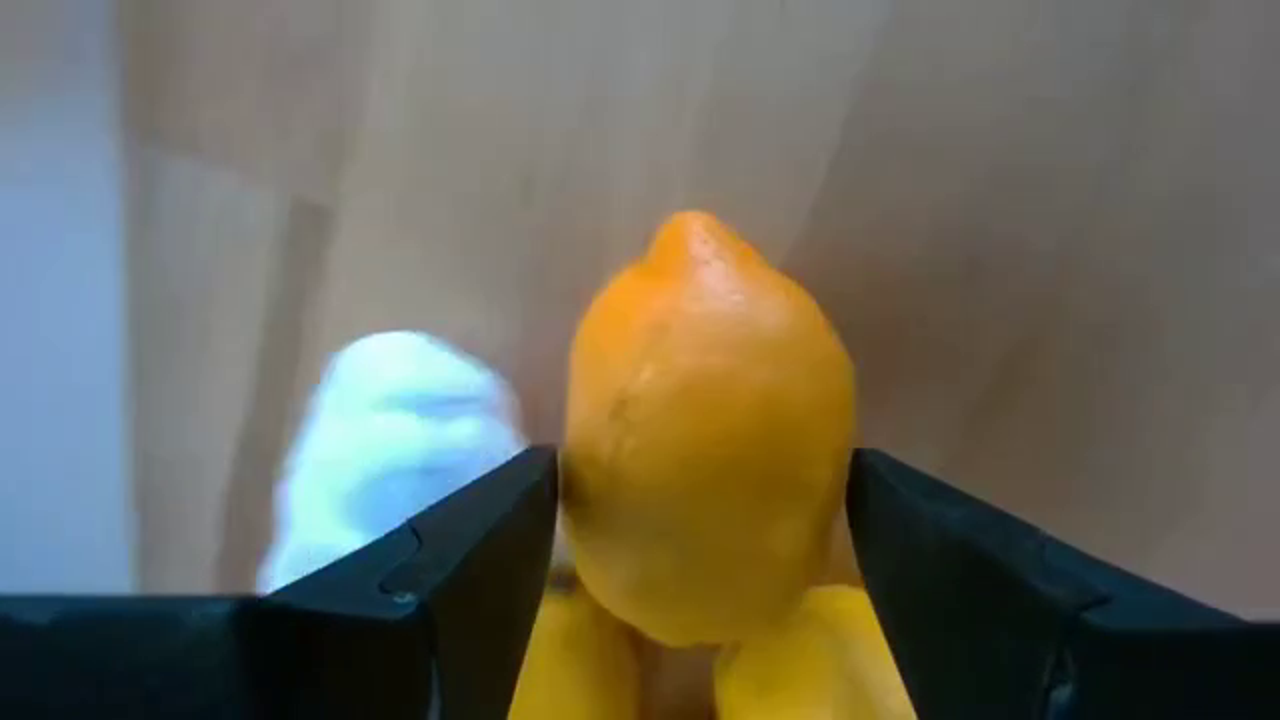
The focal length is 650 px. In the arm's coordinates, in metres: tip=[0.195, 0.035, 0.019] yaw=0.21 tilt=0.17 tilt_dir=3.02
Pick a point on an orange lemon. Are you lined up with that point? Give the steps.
Orange lemon: pixel (699, 419)
Going straight down, the gripper lands at: (705, 479)
Gap right in the image ≈ 0.000 m
Gap up in the image ≈ 0.015 m
Image right, in the arm's axes = (cos(yaw), sin(yaw)) = (cos(0.21), sin(0.21)) = (0.978, 0.208)
Image up, in the arm's axes = (-sin(yaw), cos(yaw)) = (-0.208, 0.978)
Move = gap right × image right + gap up × image up = 0.000 × (0.978, 0.208) + 0.015 × (-0.208, 0.978) = (-0.003, 0.015) m
Goal = tip + move = (0.195, 0.035) + (-0.003, 0.015) = (0.192, 0.050) m
Distance to move = √((-0.003)² + 0.015²) = 0.015 m
Lined up (within 0.02 m)? 0.015 < 0.02, so yes
